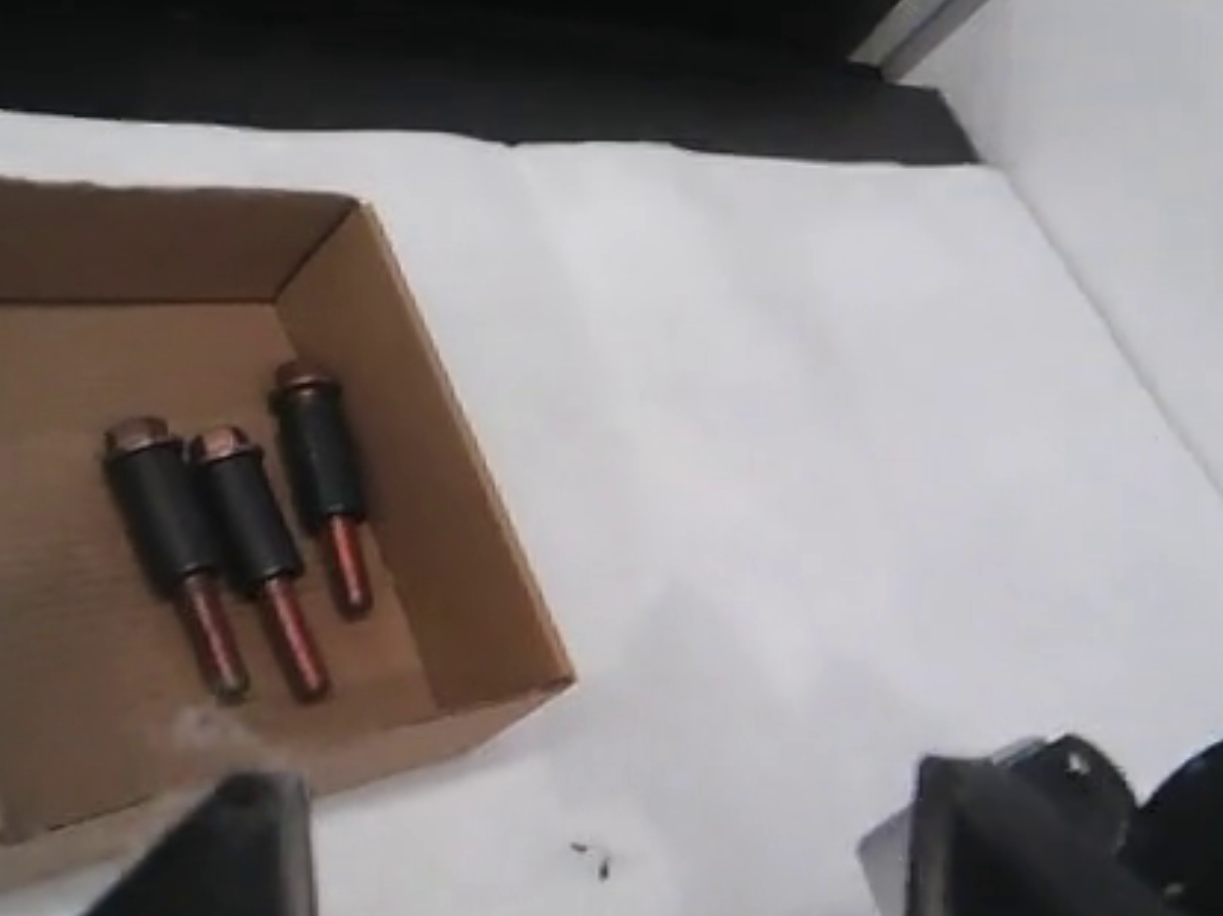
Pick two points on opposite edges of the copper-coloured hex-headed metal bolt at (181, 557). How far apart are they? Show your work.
Physical size ≈ 7.5 cm
Edge pixels: (127, 420), (237, 699)
Size in the image = √((237 − 127)² + (699 − 420)²) = 300 px
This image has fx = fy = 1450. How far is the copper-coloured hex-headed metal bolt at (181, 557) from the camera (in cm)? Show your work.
Distance from the camera = focal length × physical size ÷ size in the image = 1450 × 7.5 ÷ 300 = 36.2 cm
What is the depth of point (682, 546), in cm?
48.1
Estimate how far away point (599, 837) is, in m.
0.400
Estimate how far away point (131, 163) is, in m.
0.419
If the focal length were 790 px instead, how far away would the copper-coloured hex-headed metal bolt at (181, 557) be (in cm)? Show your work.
Distance from the camera = focal length × physical size ÷ size in the image = 790 × 7.5 ÷ 300 = 19.8 cm
